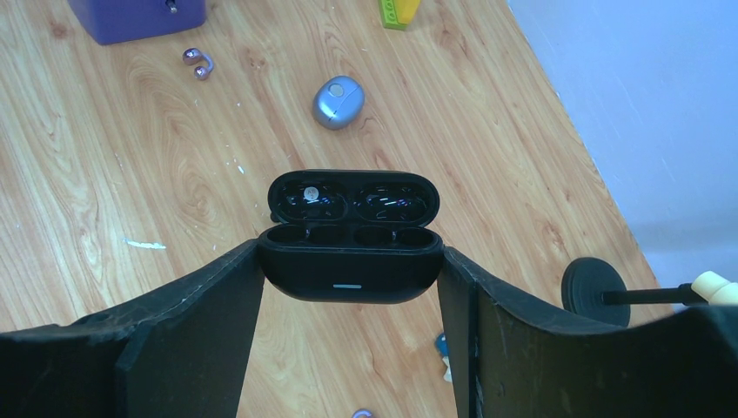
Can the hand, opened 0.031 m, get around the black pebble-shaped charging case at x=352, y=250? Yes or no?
no

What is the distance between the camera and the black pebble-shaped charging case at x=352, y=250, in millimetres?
126

